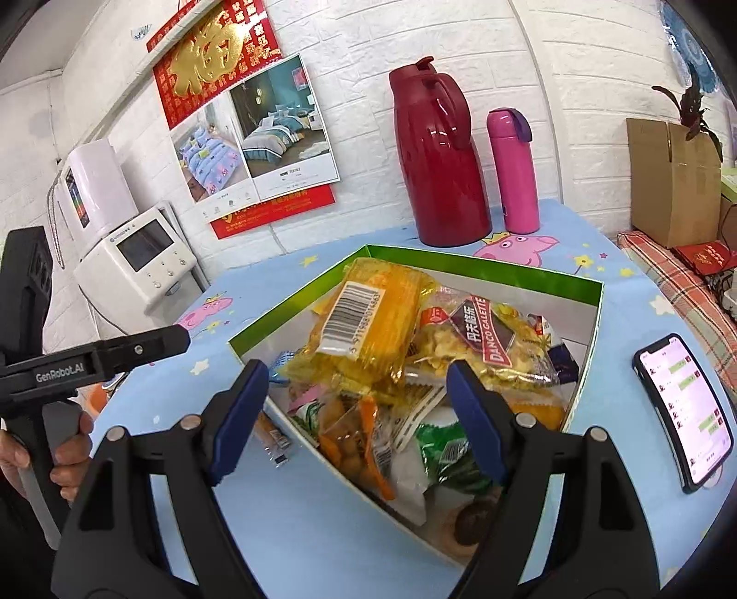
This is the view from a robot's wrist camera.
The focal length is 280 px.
**Which one is deeper in the image, point (498, 381) or point (146, 206)? Answer in a sentence.**
It would be point (146, 206).

**Point (210, 177) is how far from the camera? Roughly is fine. Tell me briefly.**
Somewhere near 578 millimeters.

**Depth to point (362, 335), please. Roughly is fine. Tell me briefly.**
142 millimeters or so.

**For this image, is the camera closer to point (323, 440) or not, when compared with point (317, 123)?**
Yes

**If I'm looking through this camera, how far away is point (274, 484)? Roughly is fine. Tell me briefly.**
Depth: 185 millimeters.

